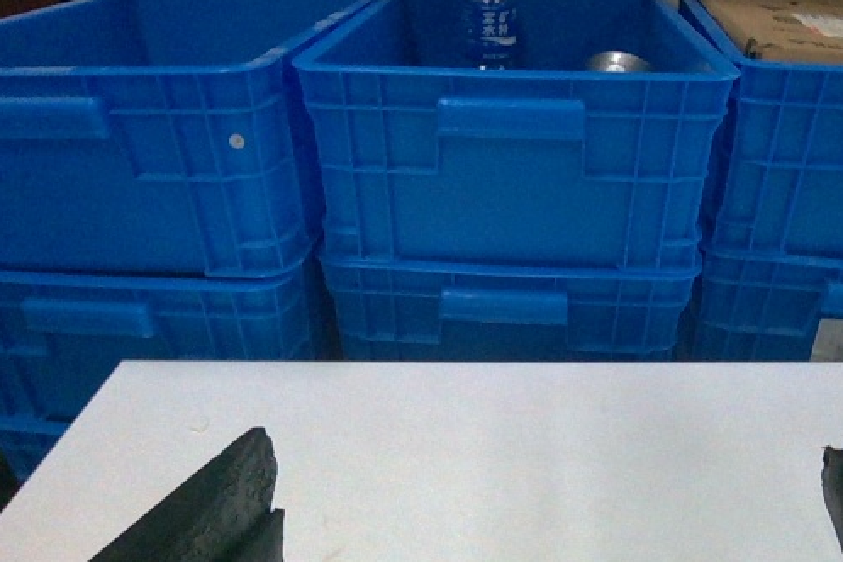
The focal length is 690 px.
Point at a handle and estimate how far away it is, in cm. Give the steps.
Pixel: (513, 119)
Opposite edges: (437, 116), (583, 121)
Apparent size = sqrt((583 - 437)^2 + (121 - 116)^2) = 146 px
Real size ≈ 9.9 cm
Distance from the camera = focal length * real size / apparent size = 690 * 9.9 / 146 = 46.8 cm
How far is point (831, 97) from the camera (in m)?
0.50
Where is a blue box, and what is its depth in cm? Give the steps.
Pixel: (543, 163)
Opposite edges: (316, 127), (716, 127)
Apparent size = 716 - 316 = 400 px
Real size ≈ 28.7 cm
Distance from the camera = focal length * real size / apparent size = 690 * 28.7 / 400 = 49.5 cm
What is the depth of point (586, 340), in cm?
57.9
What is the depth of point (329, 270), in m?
0.56
